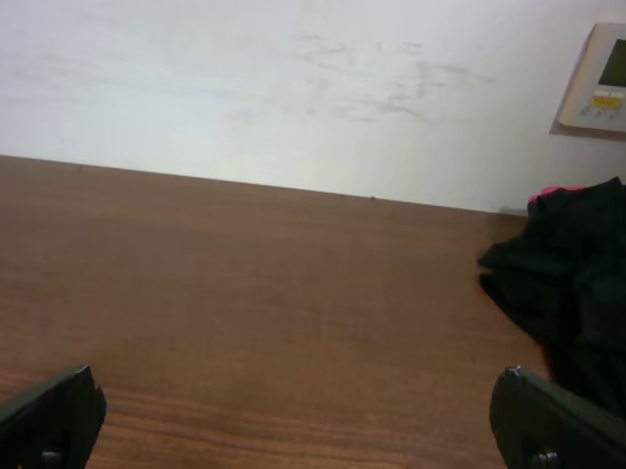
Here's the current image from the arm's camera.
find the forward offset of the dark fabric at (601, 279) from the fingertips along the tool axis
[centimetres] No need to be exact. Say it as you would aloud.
Twenty-six centimetres.
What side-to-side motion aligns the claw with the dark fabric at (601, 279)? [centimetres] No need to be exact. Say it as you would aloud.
Right twenty-eight centimetres.
